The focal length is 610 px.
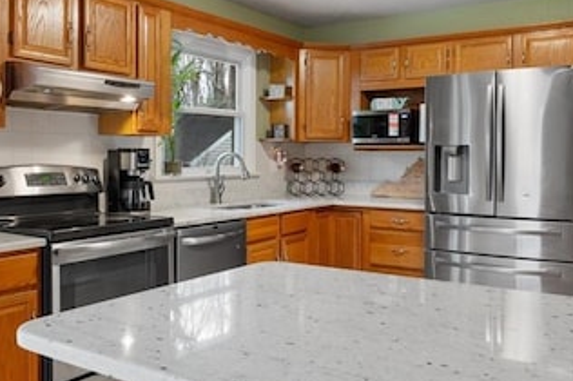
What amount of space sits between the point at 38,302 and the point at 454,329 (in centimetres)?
195

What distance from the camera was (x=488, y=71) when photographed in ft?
12.9

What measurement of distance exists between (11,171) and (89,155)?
1.72ft

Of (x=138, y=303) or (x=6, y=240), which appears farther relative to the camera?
(x=6, y=240)

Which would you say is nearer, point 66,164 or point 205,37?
point 66,164

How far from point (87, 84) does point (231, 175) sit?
1.79 m

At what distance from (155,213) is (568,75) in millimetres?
2542

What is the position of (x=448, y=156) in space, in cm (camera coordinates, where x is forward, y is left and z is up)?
(397, -104, 22)

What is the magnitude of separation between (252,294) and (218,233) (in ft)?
7.11

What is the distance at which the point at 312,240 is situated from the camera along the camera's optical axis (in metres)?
4.42

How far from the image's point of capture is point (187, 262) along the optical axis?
321 cm

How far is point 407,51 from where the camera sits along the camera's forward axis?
4588 millimetres

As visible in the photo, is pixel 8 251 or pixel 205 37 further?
pixel 205 37

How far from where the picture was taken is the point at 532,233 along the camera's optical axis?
3.71 meters

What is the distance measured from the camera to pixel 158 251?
3031mm

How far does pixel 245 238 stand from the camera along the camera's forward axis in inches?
144

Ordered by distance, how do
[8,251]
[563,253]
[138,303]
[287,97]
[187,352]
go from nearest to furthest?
[187,352] < [138,303] < [8,251] < [563,253] < [287,97]

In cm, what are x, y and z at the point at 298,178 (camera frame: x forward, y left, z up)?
(515, -9, 10)

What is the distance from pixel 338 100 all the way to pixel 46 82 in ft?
8.64

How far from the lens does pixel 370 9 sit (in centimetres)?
472

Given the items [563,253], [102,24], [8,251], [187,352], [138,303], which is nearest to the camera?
[187,352]

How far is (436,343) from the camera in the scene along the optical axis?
3.20ft

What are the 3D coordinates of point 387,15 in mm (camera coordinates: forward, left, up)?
(4899, -806, 1414)
